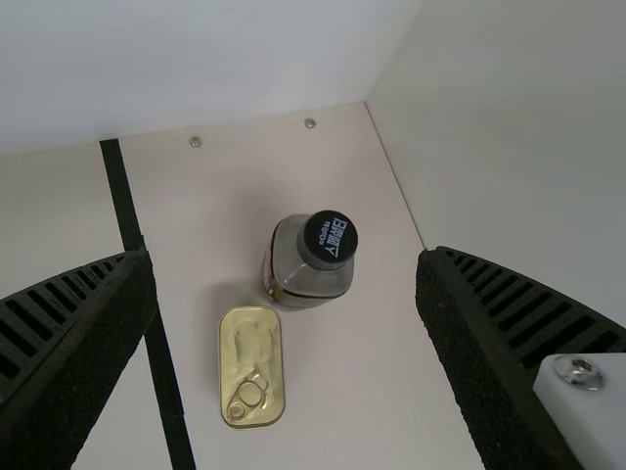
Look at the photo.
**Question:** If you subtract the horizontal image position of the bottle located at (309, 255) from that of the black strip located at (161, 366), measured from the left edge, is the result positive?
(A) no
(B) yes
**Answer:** (A)

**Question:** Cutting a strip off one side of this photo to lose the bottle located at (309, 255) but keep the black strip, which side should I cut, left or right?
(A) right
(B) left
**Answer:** (A)

